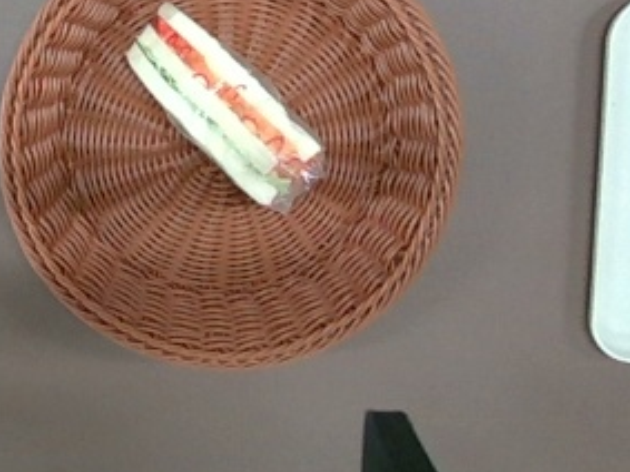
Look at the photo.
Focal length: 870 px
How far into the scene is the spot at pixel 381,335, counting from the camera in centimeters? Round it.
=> 65
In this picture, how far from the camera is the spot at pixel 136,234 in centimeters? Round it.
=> 59
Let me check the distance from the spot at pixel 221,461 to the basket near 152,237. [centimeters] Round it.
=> 18
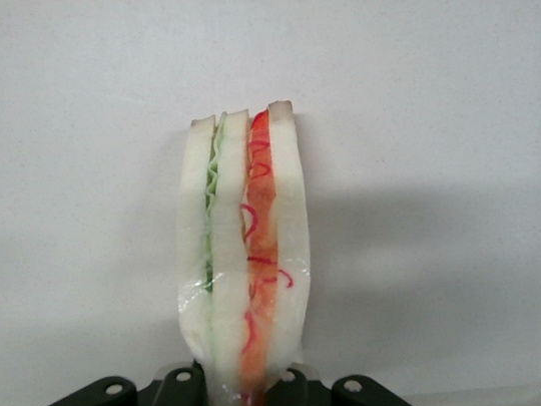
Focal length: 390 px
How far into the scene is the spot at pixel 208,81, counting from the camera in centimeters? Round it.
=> 20
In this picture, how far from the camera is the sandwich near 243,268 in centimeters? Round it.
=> 12
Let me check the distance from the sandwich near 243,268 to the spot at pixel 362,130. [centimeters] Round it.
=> 11
